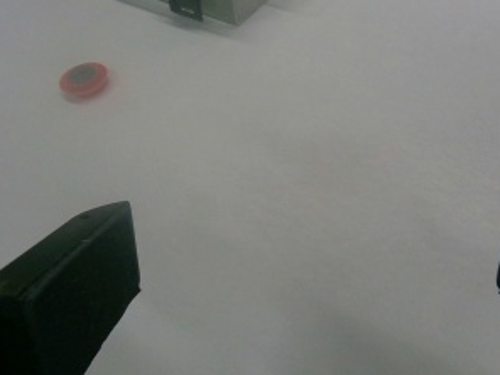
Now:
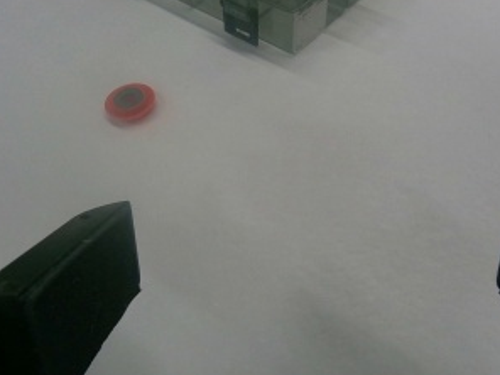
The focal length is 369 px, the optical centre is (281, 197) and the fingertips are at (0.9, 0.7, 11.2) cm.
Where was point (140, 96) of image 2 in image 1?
[93, 74]
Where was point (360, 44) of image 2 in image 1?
[301, 12]
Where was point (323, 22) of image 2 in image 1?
out of view
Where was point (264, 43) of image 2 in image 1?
[208, 18]
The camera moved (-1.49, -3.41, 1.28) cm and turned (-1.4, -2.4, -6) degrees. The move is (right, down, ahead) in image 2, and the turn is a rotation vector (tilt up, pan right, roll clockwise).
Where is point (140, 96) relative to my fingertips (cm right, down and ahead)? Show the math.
Match in image 1: (93, 74)
Lens distortion: small
Corrected for the turn = (93, 74) rotated by (1.4, 2.4, 6) degrees = (125, 48)
Shift in y = 48 - 96 = -48 px
Pixels from centre = 48 - 197 = -149 px
Depth = (focal length * move down - pixels from centre * move ahead) / shift = (369 * (-3.41) - (-149) * 1.28) / (-48) = (-1258.29 - (-190.72)) / (-48) = -1067.57 / (-48) = 22.2 cm
Right of the camera = (x - centre x) * depth / focal length = (140 - 281) * 22.2 / 369 = -8.5 cm
Down from the camera = (y - centre y) * depth / focal length = (96 - 197) * 22.2 / 369 = -6.1 cm
Offset = (right, down, depth) - fingertips = (-8.5, -6.1, 22.2) - (0.9, 0.7, 11.2) = (-9.4, -6.8, 11.0) cm
Between the fingers? no
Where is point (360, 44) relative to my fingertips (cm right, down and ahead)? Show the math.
Match in image 1: (301, 12)
Lens distortion: small
Corrected for the turn = (301, 12) rotated by (1.4, 2.4, 6) degrees = (337, 4)
Shift in y = 4 - 44 = -40 px
Pixels from centre = 4 - 197 = -193 px
Depth = (focal length * move down - pixels from centre * move ahead) / shift = (369 * (-3.41) - (-193) * 1.28) / (-40) = (-1258.29 - (-247.04)) / (-40) = -1011.25 / (-40) = 25.3 cm
Right of the camera = (x - centre x) * depth / focal length = (360 - 281) * 25.3 / 369 = 5.4 cm
Down from the camera = (y - centre y) * depth / focal length = (44 - 197) * 25.3 / 369 = -10.5 cm
Offset = (right, down, depth) - fingertips = (5.4, -10.5, 25.3) - (0.9, 0.7, 11.2) = (4.5, -11.2, 14.1) cm
Between the fingers? no
